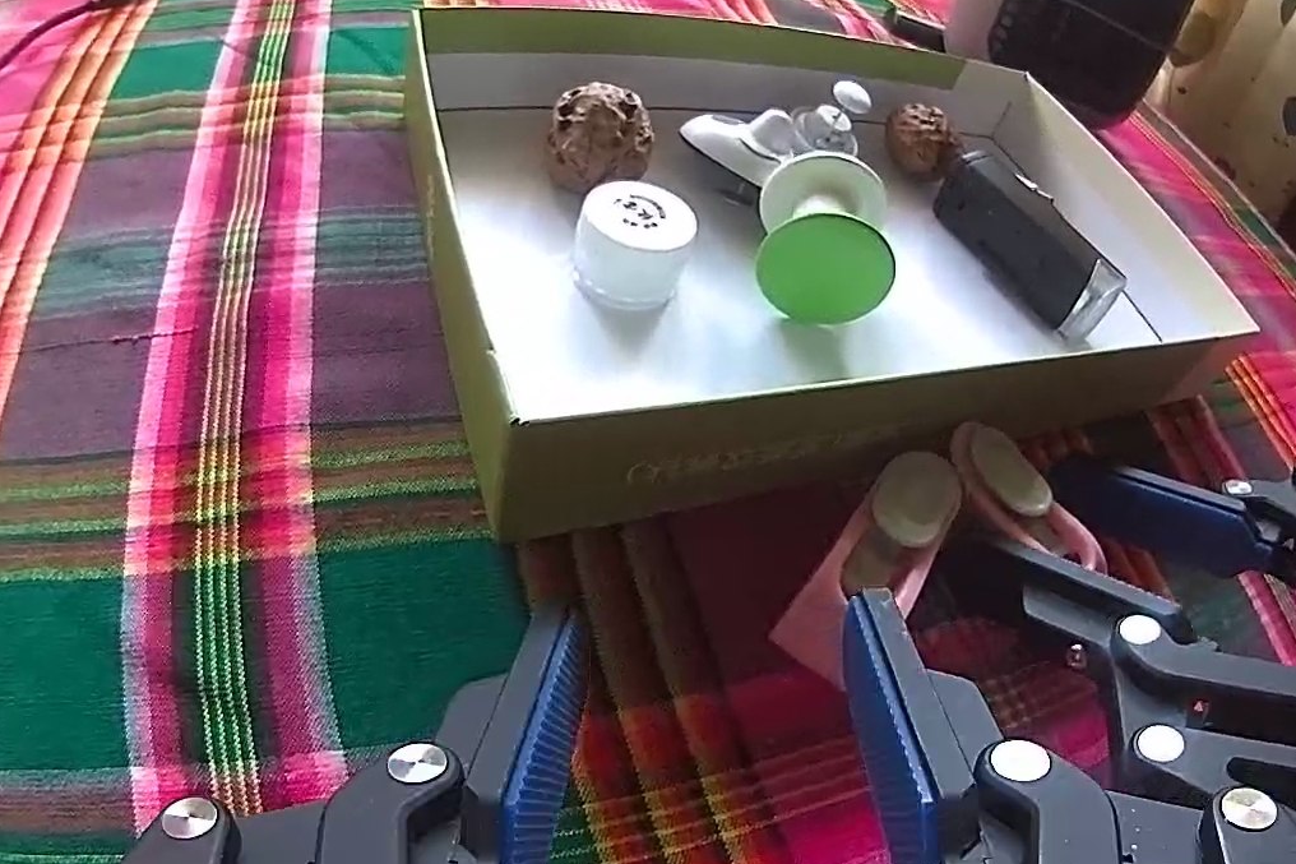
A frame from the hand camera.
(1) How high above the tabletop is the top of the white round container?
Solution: around 2.2 cm
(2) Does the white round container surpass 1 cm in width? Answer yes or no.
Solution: yes
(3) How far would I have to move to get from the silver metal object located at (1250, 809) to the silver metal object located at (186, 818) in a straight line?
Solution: around 11.4 cm
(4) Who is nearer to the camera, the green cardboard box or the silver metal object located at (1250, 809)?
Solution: the silver metal object
